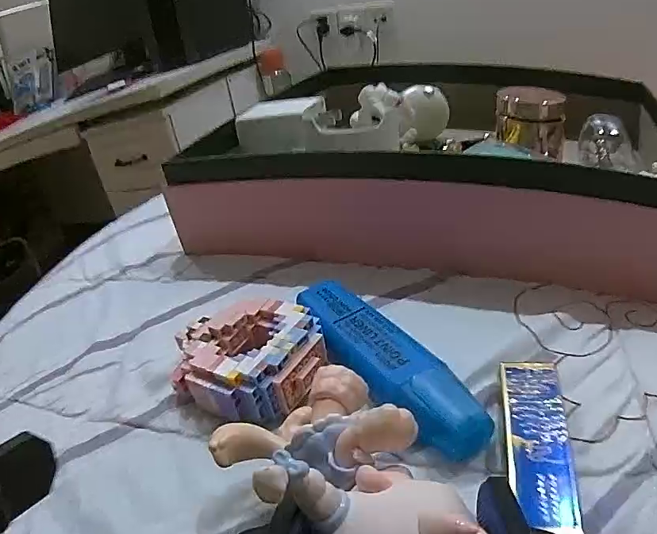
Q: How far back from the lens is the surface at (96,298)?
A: Close to 25.7 cm.
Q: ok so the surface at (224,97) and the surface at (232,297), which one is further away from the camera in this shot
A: the surface at (224,97)
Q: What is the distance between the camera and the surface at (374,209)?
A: Approximately 21.9 cm.
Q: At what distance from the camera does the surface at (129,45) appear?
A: Depth: 135.9 cm.
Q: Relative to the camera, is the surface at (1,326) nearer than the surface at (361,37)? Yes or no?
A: yes
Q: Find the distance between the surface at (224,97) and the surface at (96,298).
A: About 105.5 cm apart.
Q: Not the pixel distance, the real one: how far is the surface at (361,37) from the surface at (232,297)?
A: Just about 124.1 cm.
